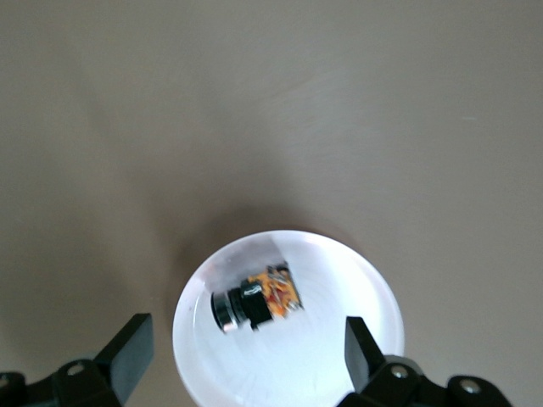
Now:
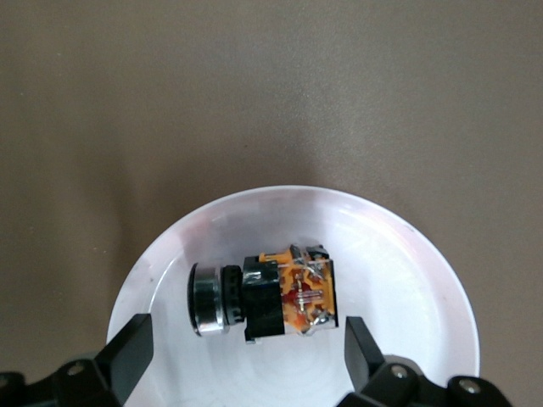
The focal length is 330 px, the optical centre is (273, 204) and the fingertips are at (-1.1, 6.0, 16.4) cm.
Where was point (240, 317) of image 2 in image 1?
[245, 317]
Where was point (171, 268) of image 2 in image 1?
[200, 298]
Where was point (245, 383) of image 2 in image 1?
[264, 358]
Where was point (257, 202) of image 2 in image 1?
[240, 247]
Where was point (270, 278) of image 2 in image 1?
[257, 290]
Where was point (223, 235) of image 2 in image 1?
[225, 270]
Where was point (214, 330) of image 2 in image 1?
[232, 328]
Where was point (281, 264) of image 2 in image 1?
[261, 280]
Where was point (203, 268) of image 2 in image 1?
[217, 294]
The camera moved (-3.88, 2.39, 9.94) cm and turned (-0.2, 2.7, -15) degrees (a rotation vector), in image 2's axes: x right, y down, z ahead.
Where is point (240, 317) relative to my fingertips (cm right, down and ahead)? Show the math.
Same point in image 1: (245, 317)
Lens distortion: small
Corrected for the turn = (245, 317) rotated by (0.2, -2.7, 15) degrees = (201, 303)
Shift in x = 201 - 240 = -39 px
Pixels from centre = 201 - 273 = -72 px
Depth = (focal length * move right - pixels from centre * move ahead) / shift = (330 * (-3.88) - (-72) * 9.94) / (-39) = (-1280.4 - (-715.68)) / (-39) = -564.72 / (-39) = 14.5 cm
Right of the camera = (x - centre x) * depth / focal length = (240 - 273) * 14.5 / 330 = -1.4 cm
Down from the camera = (y - centre y) * depth / focal length = (317 - 204) * 14.5 / 330 = 5.0 cm
From the fingertips = (right, down, depth) - fingertips = (-1.4, 5.0, 14.5) - (-1.1, 6.0, 16.4) = (-0.3, -1.0, -1.9) cm
Between the fingers? maybe
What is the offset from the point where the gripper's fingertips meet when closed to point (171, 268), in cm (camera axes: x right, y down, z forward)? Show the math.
Same point in image 1: (200, 298)
Lens distortion: small
Corrected for the turn = (200, 298) rotated by (0.2, -2.7, 15) degrees = (162, 274)
Shift in x = 162 - 171 = -9 px, too small to triangulate
Depth by eye ≈ 16.7 cm
Right of the camera = (x - centre x) * depth / focal length = (171 - 273) * 16.7 / 330 = -5.2 cm
Down from the camera = (y - centre y) * depth / focal length = (268 - 204) * 16.7 / 330 = 3.2 cm
From the fingertips = (right, down, depth) - fingertips = (-5.2, 3.2, 16.7) - (-1.1, 6.0, 16.4) = (-4.1, -2.8, 0.3) cm
Between the fingers? no
